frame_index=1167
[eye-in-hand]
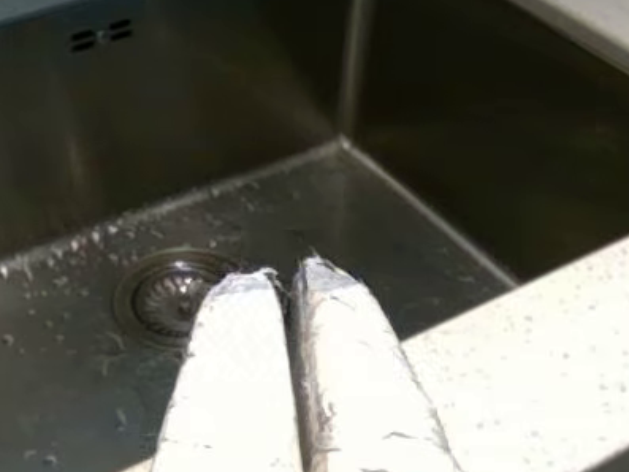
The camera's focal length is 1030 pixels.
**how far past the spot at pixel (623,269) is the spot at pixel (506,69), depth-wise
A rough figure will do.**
Approx. 26 centimeters.

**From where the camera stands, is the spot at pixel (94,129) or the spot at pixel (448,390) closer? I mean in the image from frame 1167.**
The spot at pixel (448,390).

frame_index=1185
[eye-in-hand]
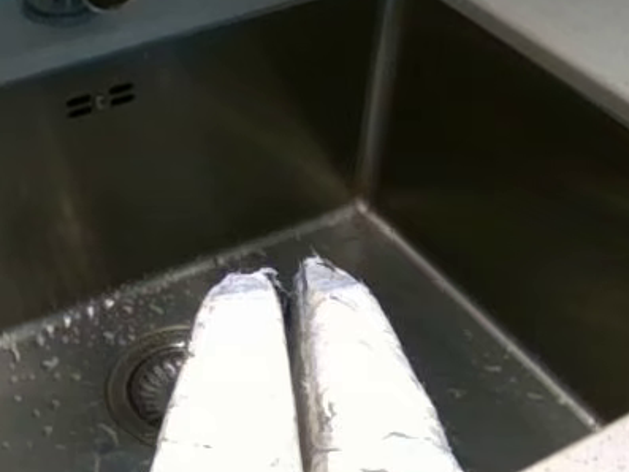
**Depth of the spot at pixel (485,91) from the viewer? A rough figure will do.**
Approx. 76 centimeters.

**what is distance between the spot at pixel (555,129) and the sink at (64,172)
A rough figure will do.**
Approx. 33 centimeters.

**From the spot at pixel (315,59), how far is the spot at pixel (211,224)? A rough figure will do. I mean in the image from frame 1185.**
Approx. 15 centimeters.

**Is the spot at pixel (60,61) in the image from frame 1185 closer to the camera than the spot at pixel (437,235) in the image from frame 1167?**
Yes.

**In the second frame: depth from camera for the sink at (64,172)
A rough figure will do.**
Approx. 71 centimeters.

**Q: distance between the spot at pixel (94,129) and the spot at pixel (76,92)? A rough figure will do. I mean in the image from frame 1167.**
Approx. 4 centimeters.

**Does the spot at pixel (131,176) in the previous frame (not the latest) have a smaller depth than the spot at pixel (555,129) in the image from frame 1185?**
No.

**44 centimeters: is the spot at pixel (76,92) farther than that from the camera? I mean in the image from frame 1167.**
Yes.

